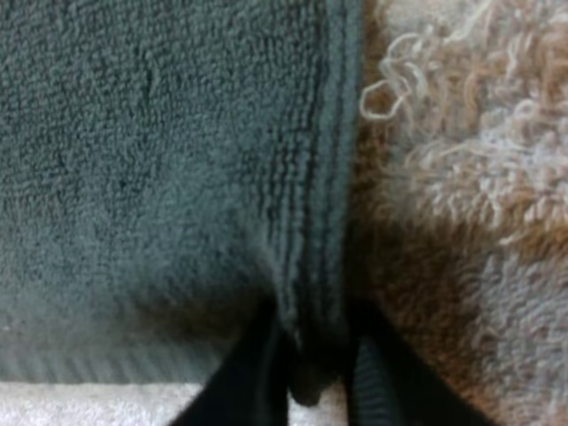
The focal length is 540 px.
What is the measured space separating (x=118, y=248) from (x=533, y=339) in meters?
0.10

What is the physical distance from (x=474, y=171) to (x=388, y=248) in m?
0.02

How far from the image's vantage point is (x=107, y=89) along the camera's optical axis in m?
0.13

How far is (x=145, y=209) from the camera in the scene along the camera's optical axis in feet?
0.44

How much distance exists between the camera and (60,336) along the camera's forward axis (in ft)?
0.52

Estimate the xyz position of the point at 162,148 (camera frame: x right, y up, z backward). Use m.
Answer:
(-0.030, 0.017, -0.129)

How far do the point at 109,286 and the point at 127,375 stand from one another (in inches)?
1.25

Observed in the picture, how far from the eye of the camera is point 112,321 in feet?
0.48

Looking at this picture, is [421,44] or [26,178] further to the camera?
[26,178]

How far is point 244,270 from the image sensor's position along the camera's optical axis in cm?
12.7

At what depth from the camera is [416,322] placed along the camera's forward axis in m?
0.11

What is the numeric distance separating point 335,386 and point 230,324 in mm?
30

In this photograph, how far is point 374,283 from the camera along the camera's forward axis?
114mm

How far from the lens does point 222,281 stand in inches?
5.13

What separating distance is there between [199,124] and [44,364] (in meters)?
0.10

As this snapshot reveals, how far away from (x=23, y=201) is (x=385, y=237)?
3.79 inches

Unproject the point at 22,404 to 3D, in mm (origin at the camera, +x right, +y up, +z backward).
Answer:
(-86, -59, -174)

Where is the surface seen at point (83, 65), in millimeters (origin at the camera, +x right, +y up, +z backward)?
(-48, 37, -127)

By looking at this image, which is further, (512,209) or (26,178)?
(26,178)

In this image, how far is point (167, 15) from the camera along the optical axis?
118mm
